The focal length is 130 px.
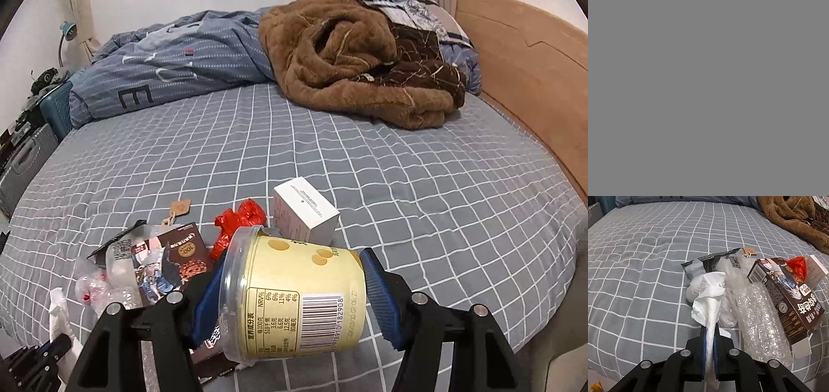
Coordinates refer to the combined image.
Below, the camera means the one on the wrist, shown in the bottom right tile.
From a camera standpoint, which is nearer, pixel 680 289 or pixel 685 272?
pixel 680 289

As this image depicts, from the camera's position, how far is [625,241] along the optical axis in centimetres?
31.8

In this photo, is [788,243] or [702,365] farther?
[788,243]

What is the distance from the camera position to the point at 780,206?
0.502 m

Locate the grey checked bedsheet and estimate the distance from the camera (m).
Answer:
(627, 266), 0.253 m

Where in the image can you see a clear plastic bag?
(693, 288)

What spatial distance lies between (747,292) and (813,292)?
0.242m

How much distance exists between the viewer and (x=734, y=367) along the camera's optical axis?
0.211ft

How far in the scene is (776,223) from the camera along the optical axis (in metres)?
0.536

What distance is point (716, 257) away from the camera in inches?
9.17

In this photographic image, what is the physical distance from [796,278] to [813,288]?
0.453 ft

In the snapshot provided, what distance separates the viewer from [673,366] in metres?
0.060

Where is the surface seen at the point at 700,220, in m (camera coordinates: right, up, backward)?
(-0.033, 0.283, -0.434)

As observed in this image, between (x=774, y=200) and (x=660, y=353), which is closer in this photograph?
(x=660, y=353)

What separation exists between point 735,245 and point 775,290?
19.5 cm

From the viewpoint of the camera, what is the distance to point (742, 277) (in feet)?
0.757

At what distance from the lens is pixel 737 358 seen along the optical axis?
0.067 m

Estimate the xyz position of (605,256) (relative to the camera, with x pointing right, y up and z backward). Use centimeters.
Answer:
(-30.4, 11.3, -27.4)

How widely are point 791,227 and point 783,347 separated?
2.073 ft

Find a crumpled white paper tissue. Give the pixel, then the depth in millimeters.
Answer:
(710, 297), 115 millimeters

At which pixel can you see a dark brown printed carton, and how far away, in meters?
(790, 299), 0.170 meters
